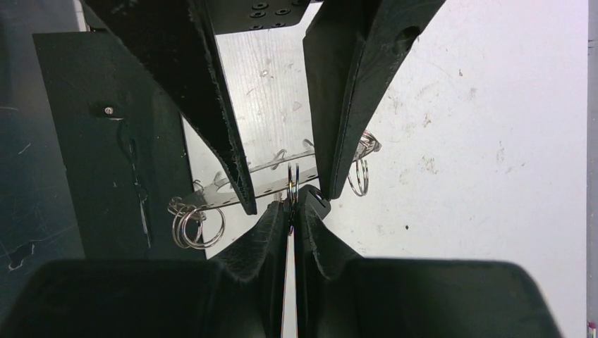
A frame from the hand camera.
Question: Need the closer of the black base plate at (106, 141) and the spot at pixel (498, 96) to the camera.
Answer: black base plate at (106, 141)

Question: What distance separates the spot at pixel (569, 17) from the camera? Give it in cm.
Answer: 53

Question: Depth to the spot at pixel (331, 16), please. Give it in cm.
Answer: 10

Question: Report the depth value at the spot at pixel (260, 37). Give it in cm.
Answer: 39

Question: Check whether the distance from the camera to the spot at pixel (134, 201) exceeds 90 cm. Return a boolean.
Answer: False

